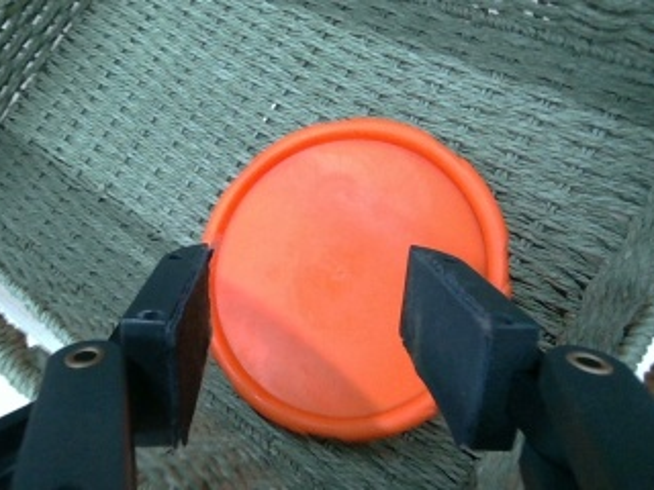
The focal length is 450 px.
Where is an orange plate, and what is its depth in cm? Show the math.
Pixel: (354, 270)
Endpoints: (259, 413), (433, 138)
Apparent size = sqrt((433 - 259)**2 + (413 - 138)**2) = 325 px
Real size ~ 15.2 cm
Distance from the camera = focal length * real size / apparent size = 450 * 15.2 / 325 = 21.0 cm
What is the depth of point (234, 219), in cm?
23.5
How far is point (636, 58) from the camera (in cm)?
20.8
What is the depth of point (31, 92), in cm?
33.2
